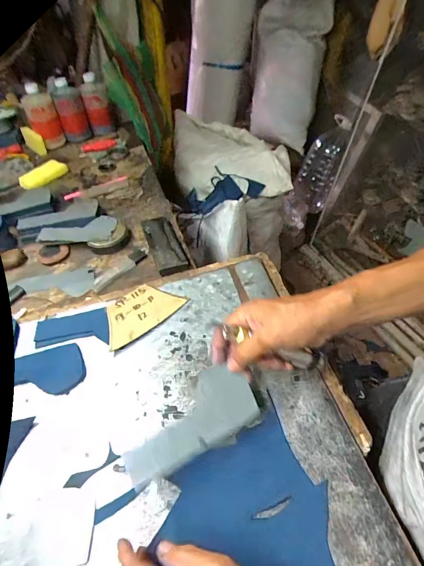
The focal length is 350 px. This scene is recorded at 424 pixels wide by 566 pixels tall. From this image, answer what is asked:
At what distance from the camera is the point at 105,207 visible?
0.759m

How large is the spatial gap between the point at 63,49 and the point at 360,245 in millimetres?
1406

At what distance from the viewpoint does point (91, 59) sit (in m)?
0.970

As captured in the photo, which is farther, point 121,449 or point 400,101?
point 400,101

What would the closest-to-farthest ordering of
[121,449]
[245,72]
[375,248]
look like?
[121,449]
[375,248]
[245,72]

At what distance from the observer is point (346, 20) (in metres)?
1.781

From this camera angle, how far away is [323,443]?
1.231ft

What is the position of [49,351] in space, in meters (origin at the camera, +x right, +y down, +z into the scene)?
(-0.220, 0.093, 0.472)

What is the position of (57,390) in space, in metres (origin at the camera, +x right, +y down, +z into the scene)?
(-0.193, 0.135, 0.437)

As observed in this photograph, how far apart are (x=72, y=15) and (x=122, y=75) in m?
0.539

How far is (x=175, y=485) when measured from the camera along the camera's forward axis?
36.0cm

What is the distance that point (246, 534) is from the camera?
328 millimetres

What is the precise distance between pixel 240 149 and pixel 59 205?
65.5 centimetres

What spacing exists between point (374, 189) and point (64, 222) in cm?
142.3

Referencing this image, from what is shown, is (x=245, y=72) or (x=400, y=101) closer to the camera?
(x=400, y=101)

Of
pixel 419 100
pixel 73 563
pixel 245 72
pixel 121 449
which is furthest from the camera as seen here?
pixel 245 72

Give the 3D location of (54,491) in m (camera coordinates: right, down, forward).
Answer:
(-0.163, 0.216, 0.362)

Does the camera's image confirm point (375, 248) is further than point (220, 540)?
Yes

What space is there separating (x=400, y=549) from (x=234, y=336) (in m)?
0.241

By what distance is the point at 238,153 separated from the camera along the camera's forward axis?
3.788 ft

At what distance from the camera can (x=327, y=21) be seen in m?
1.695

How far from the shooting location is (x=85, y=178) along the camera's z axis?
2.839ft

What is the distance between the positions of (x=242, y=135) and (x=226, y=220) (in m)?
0.468
